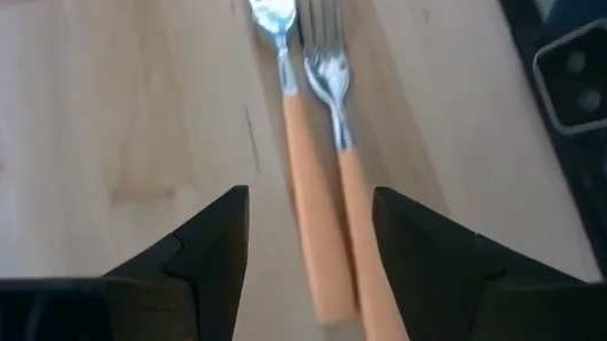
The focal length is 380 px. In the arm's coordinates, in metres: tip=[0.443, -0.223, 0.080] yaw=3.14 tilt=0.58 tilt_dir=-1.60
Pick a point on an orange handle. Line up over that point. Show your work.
Orange handle: pixel (323, 243)
Spot straight below the gripper: (297, 210)
Offset right in the image ≈ 0.012 m
Offset up in the image ≈ -0.016 m
Image right, in the arm's axes = (cos(yaw), sin(yaw)) = (cos(3.14), sin(3.14)) = (-1.000, 0.002)
Image up, in the arm's axes = (-sin(yaw), cos(yaw)) = (-0.002, -1.000)
Move = offset right × image right + offset up × image up = 0.012 × (-1.000, 0.002) + (-0.016) × (-0.002, -1.000) = (-0.012, 0.016) m
New position = tip + move = (0.443, -0.223) + (-0.012, 0.016) = (0.431, -0.207) m
Length of the move = √((-0.012)² + 0.016²) = 0.02000 m
Lined up before the move (within 0.02 m)? 0.02000 ≥ 0.02, so no
